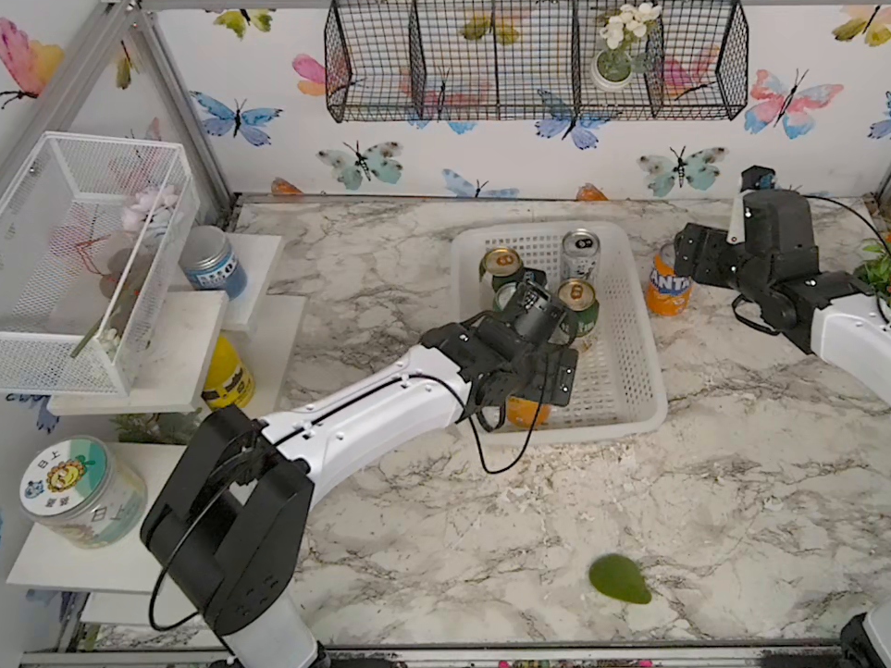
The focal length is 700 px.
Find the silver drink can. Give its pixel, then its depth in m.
(580, 247), 0.975 m
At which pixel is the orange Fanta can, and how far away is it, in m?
(668, 292), 1.023 m
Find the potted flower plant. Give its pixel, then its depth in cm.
(890, 270), 92.0 cm
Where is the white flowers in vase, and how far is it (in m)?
(625, 30), 0.905 m
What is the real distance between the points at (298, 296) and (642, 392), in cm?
55.6
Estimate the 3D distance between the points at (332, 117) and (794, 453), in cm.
76.9
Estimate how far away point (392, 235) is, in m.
1.194
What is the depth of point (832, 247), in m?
1.173
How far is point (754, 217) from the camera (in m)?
0.712
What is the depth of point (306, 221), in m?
1.207
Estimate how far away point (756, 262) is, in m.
0.756
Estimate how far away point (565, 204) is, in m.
1.235
